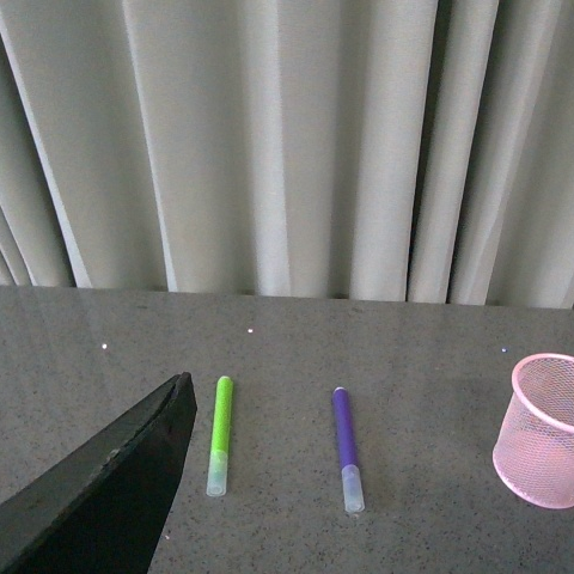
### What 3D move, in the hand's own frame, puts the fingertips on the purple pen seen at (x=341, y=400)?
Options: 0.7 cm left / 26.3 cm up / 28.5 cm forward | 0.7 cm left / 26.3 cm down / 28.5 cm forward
0.7 cm left / 26.3 cm down / 28.5 cm forward

